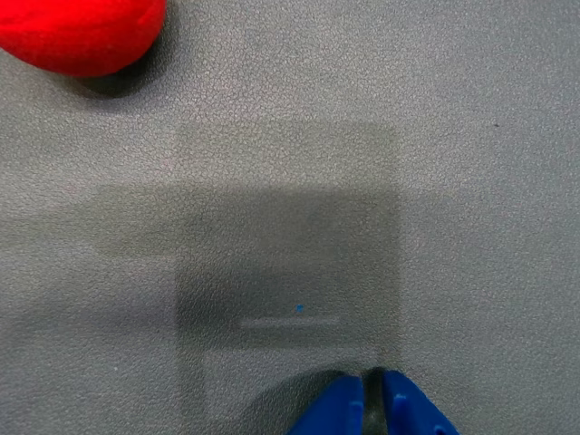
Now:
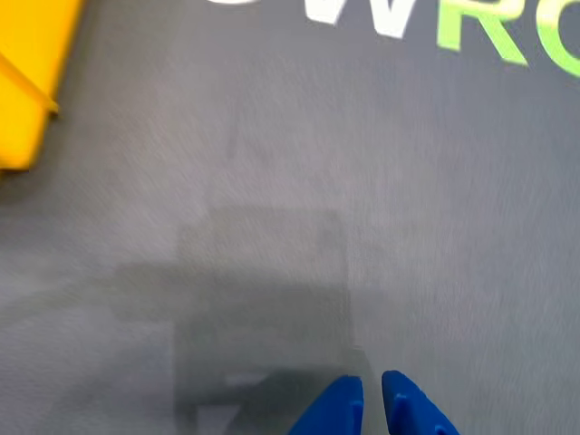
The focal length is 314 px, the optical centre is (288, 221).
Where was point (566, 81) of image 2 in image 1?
out of view
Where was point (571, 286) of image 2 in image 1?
out of view
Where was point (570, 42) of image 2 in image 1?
out of view
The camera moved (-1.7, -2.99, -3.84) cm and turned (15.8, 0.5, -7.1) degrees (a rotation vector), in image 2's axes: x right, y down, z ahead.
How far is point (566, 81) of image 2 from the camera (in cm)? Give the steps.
Same point in image 1: out of view, so can't triangulate
Estimated depth ≈ 17.2 cm
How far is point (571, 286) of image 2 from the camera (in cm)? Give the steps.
Same point in image 1: out of view, so can't triangulate
Estimated depth ≈ 14.7 cm
